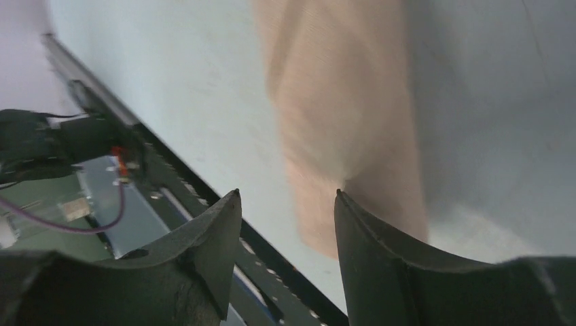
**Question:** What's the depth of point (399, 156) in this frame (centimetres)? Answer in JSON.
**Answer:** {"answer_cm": 15.3}

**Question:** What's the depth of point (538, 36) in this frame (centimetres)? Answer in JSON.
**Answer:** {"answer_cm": 10.4}

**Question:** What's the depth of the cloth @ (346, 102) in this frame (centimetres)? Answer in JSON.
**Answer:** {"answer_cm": 15.4}

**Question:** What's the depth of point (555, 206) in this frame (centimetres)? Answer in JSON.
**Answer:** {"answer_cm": 11.7}

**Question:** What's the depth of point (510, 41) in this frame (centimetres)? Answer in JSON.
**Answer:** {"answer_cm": 11.0}

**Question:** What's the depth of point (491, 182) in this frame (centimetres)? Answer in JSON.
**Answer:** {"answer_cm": 13.0}

